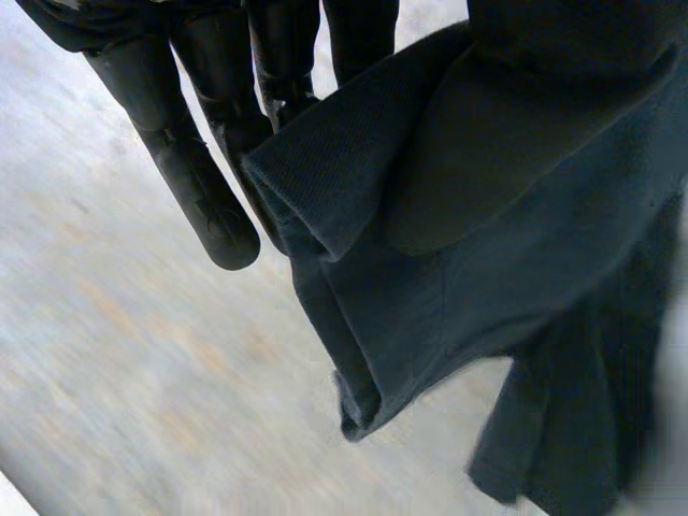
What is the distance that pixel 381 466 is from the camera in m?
0.52

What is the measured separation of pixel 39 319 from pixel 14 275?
0.257ft

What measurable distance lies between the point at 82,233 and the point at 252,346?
30.2 cm

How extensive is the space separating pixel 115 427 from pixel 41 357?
0.471ft

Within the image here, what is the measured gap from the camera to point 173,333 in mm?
566

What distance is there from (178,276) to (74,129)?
30.2 cm

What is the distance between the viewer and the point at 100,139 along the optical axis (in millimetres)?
644

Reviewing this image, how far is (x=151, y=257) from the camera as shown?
1.947 feet

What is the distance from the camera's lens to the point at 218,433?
1.746 ft

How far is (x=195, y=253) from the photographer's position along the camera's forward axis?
593 millimetres

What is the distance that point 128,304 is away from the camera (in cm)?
57.7

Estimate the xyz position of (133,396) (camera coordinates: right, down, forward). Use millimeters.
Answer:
(-275, 176, 546)

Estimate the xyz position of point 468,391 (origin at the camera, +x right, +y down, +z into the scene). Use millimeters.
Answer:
(157, 167, 538)

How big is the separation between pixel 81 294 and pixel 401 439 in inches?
18.72

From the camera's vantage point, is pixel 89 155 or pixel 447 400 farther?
pixel 89 155

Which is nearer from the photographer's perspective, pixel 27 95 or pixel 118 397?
pixel 118 397

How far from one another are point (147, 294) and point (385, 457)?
0.38m

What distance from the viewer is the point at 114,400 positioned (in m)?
0.55

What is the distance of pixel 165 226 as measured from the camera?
605 mm

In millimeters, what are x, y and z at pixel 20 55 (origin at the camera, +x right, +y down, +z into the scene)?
(-531, -338, 686)
